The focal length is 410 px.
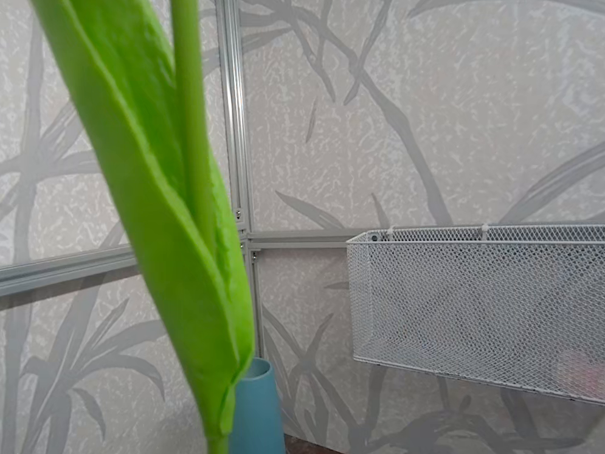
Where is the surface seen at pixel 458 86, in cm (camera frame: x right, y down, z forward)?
(21.9, -18.9, 67.0)

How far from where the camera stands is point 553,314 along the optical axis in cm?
62.0

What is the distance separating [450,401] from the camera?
716mm

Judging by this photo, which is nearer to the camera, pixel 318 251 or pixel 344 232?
pixel 344 232

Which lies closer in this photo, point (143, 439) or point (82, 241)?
point (82, 241)

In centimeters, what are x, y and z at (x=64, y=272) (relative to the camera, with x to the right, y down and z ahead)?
(-30.5, 5.4, 47.3)

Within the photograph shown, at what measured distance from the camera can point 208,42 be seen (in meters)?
0.783

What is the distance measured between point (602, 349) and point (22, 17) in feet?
2.697

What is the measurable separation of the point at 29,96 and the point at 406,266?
0.599 m

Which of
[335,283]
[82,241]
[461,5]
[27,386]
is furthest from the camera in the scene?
[335,283]

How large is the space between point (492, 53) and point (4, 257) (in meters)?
0.701

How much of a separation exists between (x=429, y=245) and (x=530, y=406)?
0.262 meters

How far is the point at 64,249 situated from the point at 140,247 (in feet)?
1.748

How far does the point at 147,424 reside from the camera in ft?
2.066

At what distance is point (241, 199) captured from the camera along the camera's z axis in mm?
832

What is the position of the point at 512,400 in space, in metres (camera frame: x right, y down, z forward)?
(0.307, 0.246, 0.676)

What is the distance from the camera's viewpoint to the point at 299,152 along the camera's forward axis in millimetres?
794

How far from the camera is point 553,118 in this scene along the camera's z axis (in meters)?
0.625

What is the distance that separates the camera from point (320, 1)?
74.7 centimetres

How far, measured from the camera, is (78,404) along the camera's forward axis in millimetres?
521

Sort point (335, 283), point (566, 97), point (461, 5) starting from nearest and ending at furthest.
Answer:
point (566, 97) → point (461, 5) → point (335, 283)

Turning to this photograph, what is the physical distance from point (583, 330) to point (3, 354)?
29.07 inches

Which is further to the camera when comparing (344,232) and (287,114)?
(287,114)
